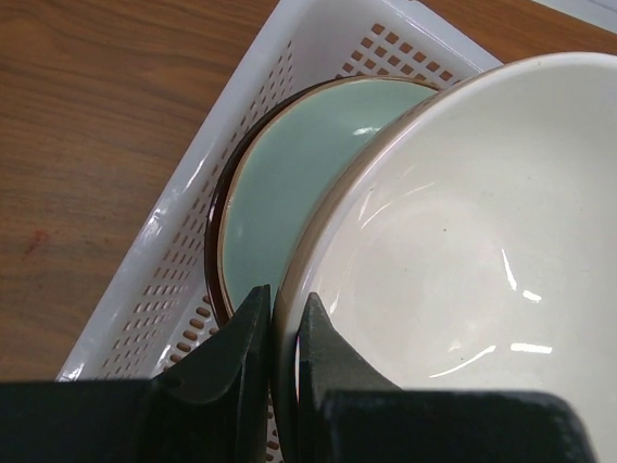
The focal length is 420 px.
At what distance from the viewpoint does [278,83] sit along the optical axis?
255 millimetres

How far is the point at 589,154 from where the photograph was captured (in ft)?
0.541

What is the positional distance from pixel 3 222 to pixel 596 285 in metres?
0.350

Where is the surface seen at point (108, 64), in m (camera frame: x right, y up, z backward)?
(-0.142, 0.118, -0.298)

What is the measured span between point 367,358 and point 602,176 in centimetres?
12.2

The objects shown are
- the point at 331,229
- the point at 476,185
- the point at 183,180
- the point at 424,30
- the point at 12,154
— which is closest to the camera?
the point at 331,229

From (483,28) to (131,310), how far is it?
1.201 ft

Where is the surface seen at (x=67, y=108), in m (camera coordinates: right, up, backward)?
(-0.167, 0.086, -0.292)

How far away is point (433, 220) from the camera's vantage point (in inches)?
7.28

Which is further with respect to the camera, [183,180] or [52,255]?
[52,255]

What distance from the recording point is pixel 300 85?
0.292 meters

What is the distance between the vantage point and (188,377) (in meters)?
0.074

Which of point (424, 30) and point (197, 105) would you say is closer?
point (424, 30)

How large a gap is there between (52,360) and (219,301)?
162 mm

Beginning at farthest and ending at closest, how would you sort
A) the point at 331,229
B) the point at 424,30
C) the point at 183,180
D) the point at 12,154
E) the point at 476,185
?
the point at 12,154 > the point at 424,30 > the point at 183,180 > the point at 476,185 > the point at 331,229

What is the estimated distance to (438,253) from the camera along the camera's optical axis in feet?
0.621

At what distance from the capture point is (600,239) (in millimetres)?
183

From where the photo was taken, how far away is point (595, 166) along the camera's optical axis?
0.168m

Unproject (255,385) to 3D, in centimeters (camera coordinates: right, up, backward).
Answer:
(-1.0, -2.8, -7.7)

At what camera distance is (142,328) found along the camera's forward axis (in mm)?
245

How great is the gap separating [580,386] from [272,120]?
192 mm

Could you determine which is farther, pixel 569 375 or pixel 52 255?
pixel 52 255

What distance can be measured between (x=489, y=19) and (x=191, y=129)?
0.920 feet
